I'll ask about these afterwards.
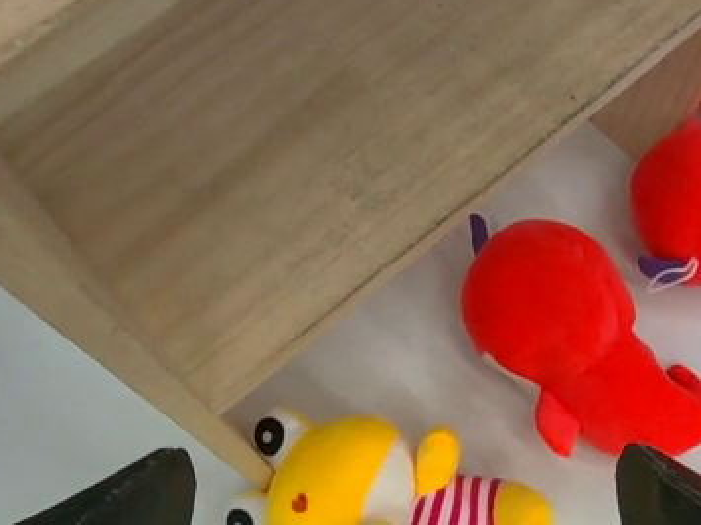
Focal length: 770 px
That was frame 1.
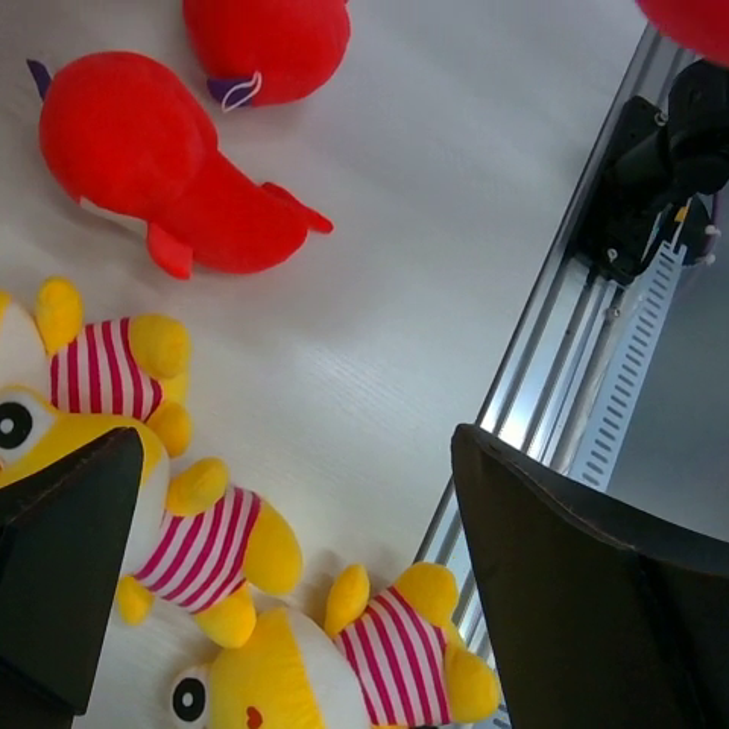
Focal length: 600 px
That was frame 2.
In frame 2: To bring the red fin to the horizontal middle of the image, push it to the right.
